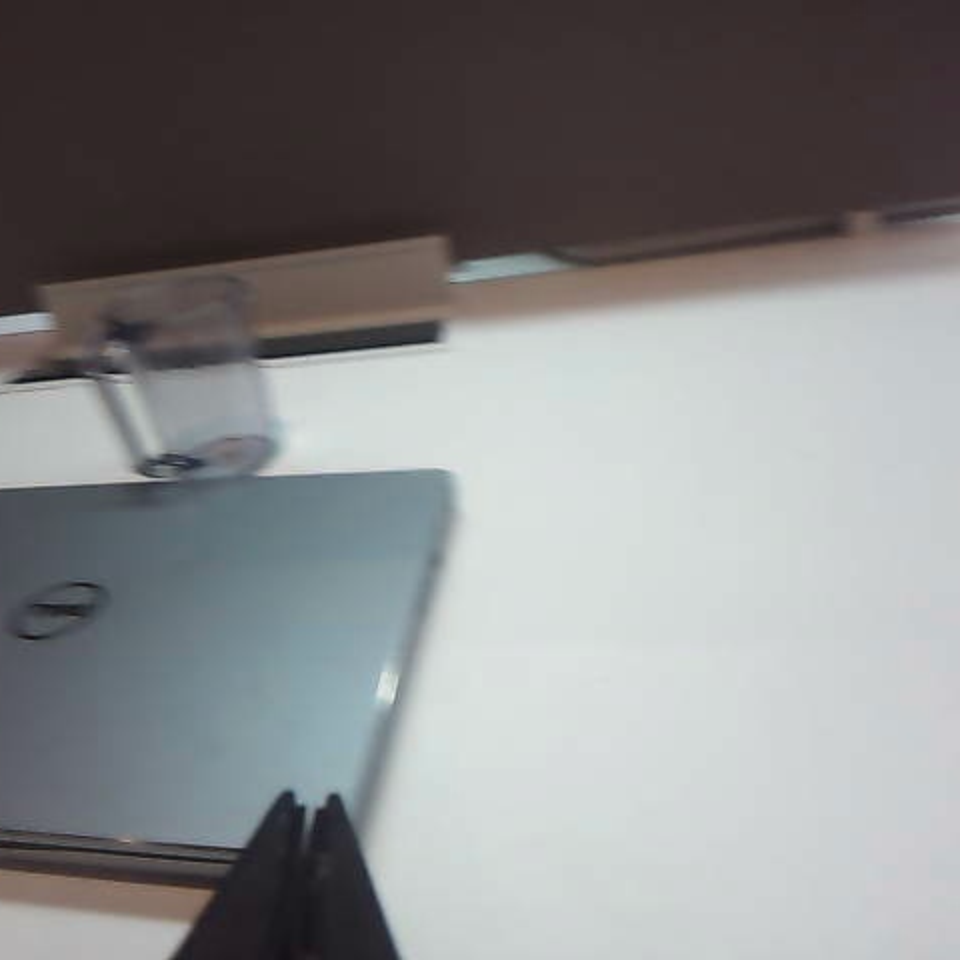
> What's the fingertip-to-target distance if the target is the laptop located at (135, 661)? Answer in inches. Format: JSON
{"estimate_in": 11.2}
